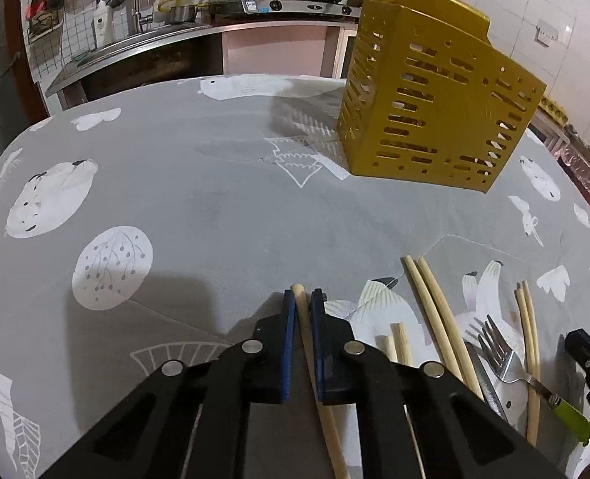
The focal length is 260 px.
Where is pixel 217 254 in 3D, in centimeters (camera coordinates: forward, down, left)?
(13.8, 0.8, 4.3)

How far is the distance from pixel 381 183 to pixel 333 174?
0.038m

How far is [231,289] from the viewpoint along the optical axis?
0.127 metres

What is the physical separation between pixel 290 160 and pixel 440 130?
11.5 cm

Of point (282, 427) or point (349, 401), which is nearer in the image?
point (349, 401)

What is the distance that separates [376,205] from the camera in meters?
0.170

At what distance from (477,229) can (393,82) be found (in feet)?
0.424

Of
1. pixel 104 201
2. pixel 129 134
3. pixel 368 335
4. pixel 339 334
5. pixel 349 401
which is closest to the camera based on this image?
pixel 349 401

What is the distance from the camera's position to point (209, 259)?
0.445 feet

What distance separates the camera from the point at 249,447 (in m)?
0.084

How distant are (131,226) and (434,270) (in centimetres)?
19.5

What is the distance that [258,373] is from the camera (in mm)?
65

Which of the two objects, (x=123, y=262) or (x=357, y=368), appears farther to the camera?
(x=123, y=262)

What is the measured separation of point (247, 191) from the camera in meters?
0.165

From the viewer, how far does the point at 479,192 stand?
0.196m

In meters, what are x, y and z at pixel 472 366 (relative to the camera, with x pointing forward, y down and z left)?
(0.103, 0.070, -0.096)

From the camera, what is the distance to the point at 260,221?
0.502 ft

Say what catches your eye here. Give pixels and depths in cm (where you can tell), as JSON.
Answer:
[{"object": "yellow slotted utensil holder", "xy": [435, 111], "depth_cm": 14.0}, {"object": "stove", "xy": [285, 7]}, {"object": "pale wooden chopstick", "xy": [308, 348]}, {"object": "fork", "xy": [506, 361], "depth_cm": 10.6}]
